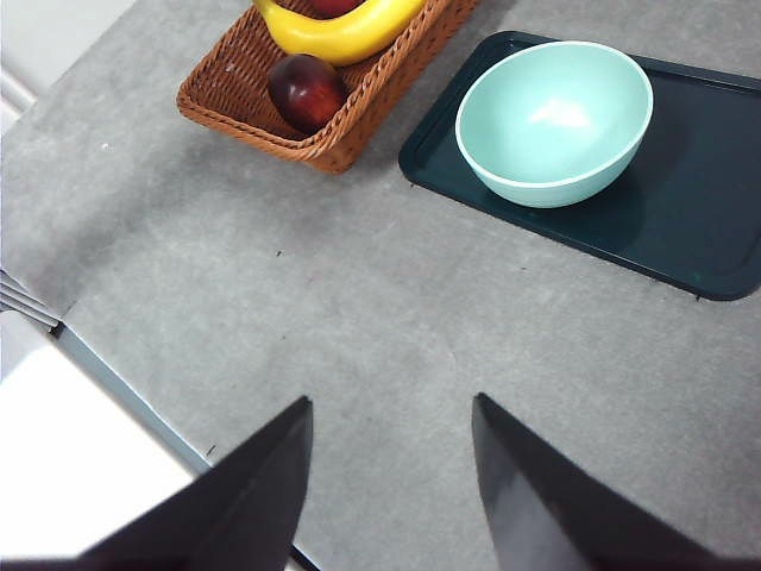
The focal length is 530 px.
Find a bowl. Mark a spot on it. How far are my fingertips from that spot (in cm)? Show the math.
Where the fingertips would meet: pixel (394, 412), depth ≈ 12.3 cm
Bowl: pixel (555, 119), depth ≈ 39.5 cm
Forward = object depth - fingertip depth = 39.5 - 12.3 = 27.2 cm
Right of the fingertips ≈ 12.1 cm
Down from the fingertips ≈ -15.0 cm
Distance = √(forward² + right² + down²) = √(27.2² + 12.1² + (-15.0)²) = 33.3 cm
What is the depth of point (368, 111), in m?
0.43
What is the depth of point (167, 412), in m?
0.40
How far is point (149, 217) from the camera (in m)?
0.51
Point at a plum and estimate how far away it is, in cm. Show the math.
Position in the image: (307, 94)
Edge pixels: (280, 114), (329, 66)
Span in pixels = √((329 - 280)² + (114 - 66)²) = 69 px
Actual span ≈ 5.7 cm
Distance from the camera = focal length · actual span / span in pixels = 530 · 5.7 / 69 = 43.8 cm
